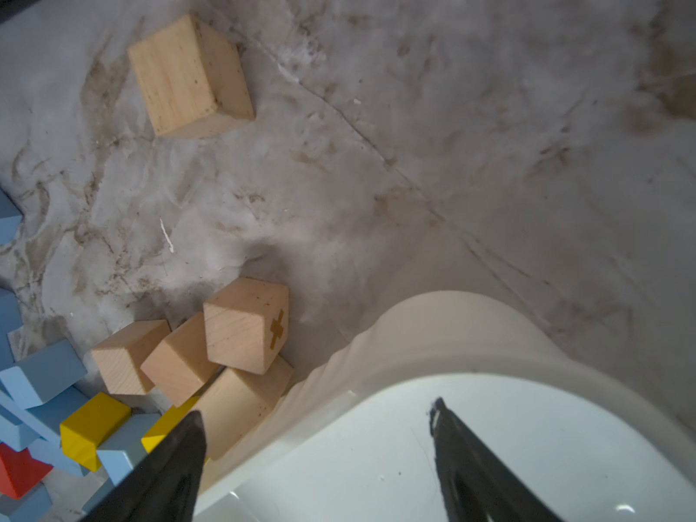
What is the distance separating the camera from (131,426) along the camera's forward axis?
0.196m

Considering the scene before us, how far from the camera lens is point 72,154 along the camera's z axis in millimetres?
150

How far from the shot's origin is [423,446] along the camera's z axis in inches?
6.17

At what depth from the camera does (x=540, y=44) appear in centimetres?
10.3

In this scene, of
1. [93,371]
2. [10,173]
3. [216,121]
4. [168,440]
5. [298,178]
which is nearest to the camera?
[168,440]

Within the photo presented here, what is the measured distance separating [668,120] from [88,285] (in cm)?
28.9

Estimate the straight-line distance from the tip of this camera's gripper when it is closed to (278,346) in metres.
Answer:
0.054

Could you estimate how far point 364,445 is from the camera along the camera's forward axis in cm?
16.4

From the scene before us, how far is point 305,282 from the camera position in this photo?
5.70 inches

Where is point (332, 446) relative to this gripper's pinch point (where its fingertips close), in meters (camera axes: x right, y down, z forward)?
(-0.001, 0.049, 0.073)

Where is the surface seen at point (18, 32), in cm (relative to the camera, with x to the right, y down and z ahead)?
(-17.0, -11.0, 13.4)

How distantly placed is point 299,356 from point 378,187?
0.306 feet

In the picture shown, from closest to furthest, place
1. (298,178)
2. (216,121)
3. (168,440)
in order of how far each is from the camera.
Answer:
1. (168,440)
2. (216,121)
3. (298,178)

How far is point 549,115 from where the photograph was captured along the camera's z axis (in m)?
0.108

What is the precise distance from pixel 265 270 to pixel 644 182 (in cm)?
15.1

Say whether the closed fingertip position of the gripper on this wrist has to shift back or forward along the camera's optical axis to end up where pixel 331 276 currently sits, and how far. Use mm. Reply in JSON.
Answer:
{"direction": "forward", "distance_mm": 46}

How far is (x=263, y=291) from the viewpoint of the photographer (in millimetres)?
137

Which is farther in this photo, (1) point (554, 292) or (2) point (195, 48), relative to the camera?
(1) point (554, 292)

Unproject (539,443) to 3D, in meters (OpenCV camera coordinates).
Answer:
(0.085, 0.076, 0.140)

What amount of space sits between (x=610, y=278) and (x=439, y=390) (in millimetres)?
79

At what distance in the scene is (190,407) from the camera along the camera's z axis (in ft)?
0.526

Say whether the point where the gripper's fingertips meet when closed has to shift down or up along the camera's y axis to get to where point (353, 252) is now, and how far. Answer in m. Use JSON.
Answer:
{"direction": "up", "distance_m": 0.054}

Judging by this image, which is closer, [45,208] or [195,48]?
[195,48]

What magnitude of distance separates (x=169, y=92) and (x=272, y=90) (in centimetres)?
4.0

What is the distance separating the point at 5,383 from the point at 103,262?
11.2 cm

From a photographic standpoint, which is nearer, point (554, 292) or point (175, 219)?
point (554, 292)

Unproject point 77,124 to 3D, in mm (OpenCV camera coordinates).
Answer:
(-146, -69, 144)
